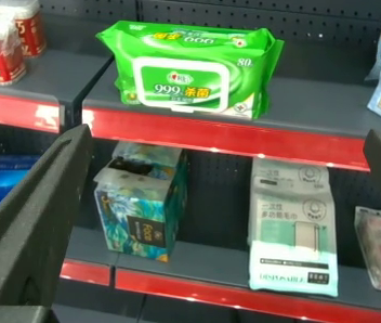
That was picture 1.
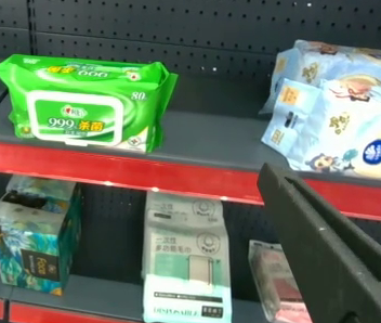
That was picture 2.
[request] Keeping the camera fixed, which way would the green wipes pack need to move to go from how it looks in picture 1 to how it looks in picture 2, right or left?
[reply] left
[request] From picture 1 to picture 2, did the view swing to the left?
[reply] no
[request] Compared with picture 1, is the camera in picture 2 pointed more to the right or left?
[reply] right
